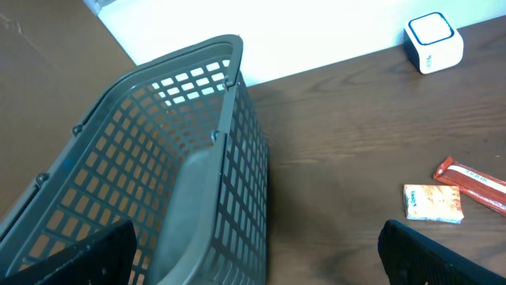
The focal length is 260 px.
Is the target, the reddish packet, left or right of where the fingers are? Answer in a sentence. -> In this image, the reddish packet sits on the gripper's right.
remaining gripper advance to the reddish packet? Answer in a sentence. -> Only counting the approach direction, the reddish packet is forward of the fingertip plane by 24.2 cm.
